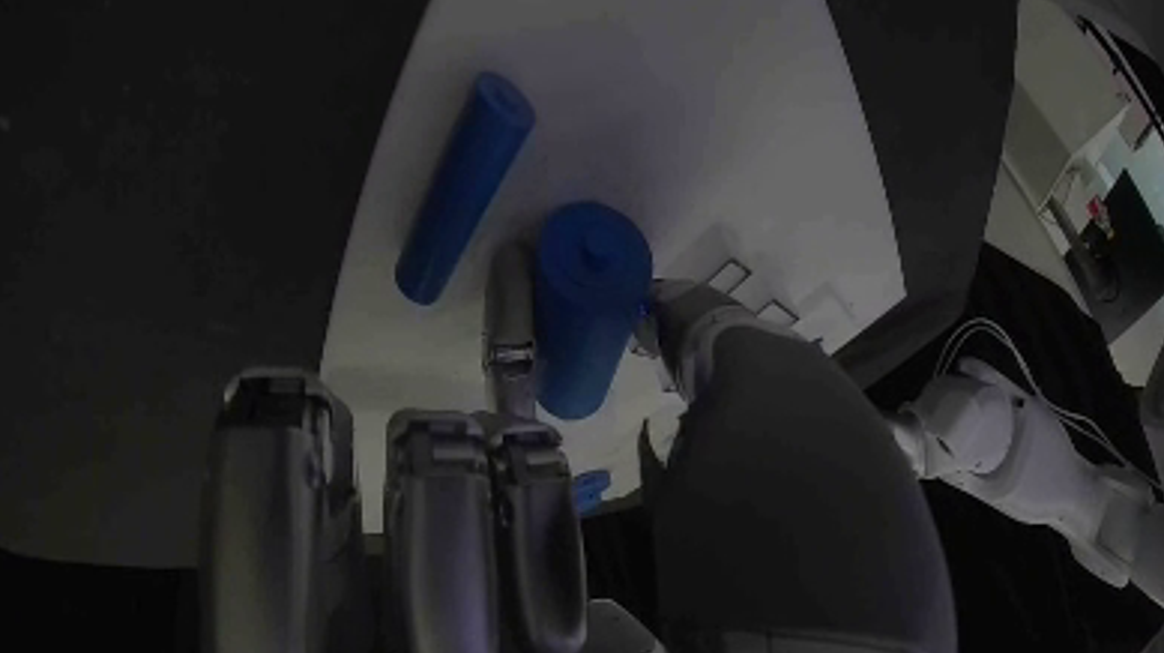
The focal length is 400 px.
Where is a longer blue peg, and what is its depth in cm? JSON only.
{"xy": [465, 184], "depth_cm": 7.8}
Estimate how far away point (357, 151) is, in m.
0.08
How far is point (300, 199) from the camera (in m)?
0.08
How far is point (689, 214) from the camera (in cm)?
13.4
